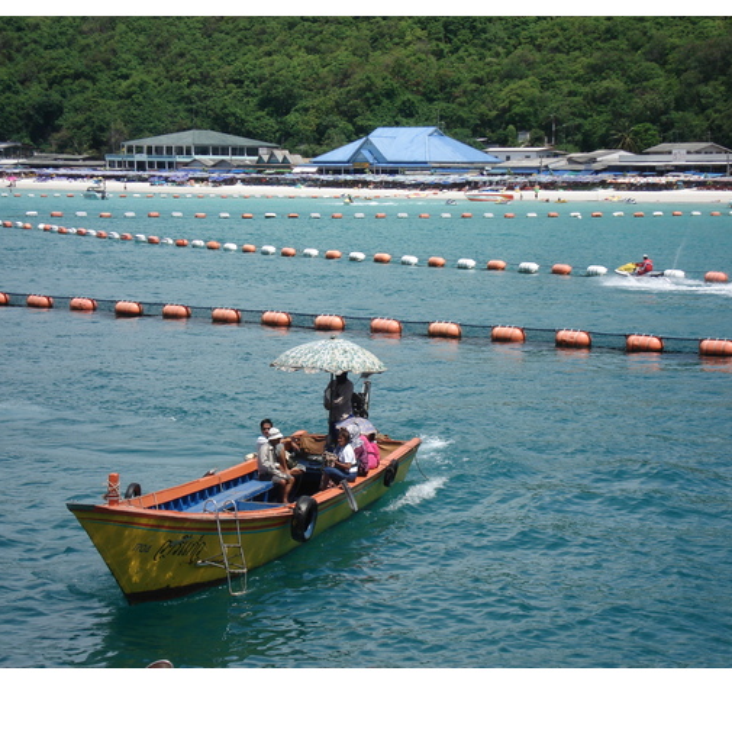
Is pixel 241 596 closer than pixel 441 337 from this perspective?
Yes

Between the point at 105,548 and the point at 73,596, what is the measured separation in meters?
1.85

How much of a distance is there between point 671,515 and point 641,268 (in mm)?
40126

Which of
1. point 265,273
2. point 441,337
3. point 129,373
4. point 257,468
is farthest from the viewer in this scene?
point 265,273

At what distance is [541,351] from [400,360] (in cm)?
528

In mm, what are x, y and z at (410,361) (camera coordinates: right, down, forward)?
(1495, -146, 36546)

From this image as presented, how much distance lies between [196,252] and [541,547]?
59.0m

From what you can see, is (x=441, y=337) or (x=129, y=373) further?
(x=441, y=337)

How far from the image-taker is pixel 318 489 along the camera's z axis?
21271 millimetres

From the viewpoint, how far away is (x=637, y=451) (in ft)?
86.3

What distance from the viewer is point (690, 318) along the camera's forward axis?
48.1 m

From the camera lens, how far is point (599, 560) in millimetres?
19621

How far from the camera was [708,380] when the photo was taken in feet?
112

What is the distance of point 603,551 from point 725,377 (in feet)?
53.6

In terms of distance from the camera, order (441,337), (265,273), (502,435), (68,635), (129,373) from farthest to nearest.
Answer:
(265,273), (441,337), (129,373), (502,435), (68,635)

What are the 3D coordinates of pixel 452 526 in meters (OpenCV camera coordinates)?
(1.69, 3.13, 21.47)

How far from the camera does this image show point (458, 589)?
18.4 meters

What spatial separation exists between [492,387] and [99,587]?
16983 mm

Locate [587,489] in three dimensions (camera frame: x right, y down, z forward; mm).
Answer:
(4724, 2623, 23482)

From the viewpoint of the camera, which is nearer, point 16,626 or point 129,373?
point 16,626

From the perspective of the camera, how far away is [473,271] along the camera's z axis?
216ft

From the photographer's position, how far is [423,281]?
200 ft

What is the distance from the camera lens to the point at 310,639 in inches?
654
